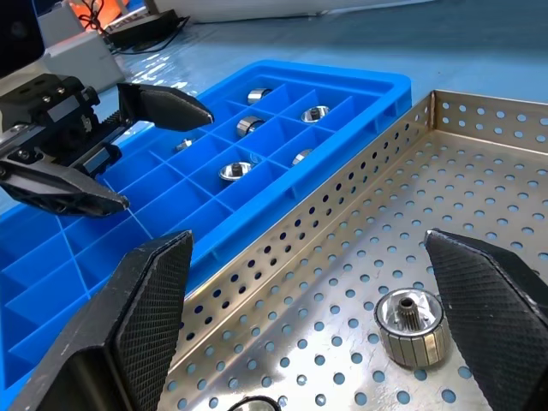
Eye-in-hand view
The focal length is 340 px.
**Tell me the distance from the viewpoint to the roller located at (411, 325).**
About 6.5in

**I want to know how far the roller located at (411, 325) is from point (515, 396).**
About 4.2in

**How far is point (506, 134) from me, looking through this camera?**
About 10.4in

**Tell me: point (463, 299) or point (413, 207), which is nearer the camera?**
Point (463, 299)

